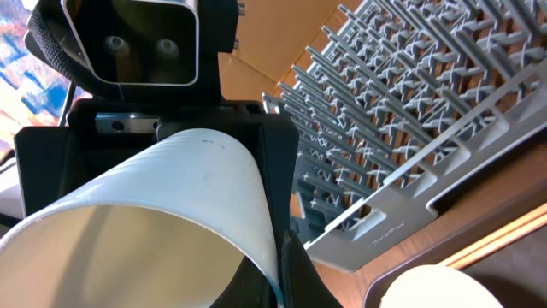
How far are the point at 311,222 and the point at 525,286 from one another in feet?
0.83

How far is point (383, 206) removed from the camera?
1.036 ft

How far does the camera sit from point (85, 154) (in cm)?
14.6

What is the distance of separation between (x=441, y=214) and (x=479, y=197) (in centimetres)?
4.5

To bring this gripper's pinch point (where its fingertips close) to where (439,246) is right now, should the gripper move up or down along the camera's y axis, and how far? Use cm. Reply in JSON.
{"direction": "down", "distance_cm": 7.3}

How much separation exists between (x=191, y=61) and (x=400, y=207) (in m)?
0.29

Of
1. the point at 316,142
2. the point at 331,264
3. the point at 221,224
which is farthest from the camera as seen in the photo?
the point at 316,142

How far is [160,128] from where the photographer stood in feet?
0.44

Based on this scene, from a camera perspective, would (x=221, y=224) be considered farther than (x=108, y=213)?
No

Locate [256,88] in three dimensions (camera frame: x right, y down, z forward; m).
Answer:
(-0.046, -0.210, 0.911)

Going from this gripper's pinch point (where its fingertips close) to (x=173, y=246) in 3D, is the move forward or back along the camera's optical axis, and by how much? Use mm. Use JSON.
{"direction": "forward", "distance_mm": 32}

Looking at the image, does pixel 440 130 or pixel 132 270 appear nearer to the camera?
pixel 132 270

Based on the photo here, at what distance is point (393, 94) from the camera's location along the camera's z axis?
456 millimetres

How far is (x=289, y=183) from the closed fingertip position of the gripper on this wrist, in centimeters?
3.9

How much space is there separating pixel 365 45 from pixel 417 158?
350 mm

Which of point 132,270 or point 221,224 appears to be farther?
point 132,270

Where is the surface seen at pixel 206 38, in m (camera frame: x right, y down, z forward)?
(-0.026, -0.046, 0.113)

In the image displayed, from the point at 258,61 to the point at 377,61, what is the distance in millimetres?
434

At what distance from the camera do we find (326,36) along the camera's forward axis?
1.999 ft

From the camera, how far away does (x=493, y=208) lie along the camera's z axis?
0.942 ft

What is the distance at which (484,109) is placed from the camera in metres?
0.24

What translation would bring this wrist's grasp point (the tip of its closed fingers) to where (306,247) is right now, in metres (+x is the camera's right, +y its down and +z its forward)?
(0.046, 0.088, 0.265)

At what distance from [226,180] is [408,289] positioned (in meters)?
0.28

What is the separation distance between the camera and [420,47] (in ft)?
1.47

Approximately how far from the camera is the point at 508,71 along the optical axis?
0.28m

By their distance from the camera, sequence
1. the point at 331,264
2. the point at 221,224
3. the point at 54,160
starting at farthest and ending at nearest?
the point at 331,264
the point at 54,160
the point at 221,224

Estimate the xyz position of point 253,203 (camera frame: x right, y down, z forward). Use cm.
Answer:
(-0.6, 1.7, 9.4)
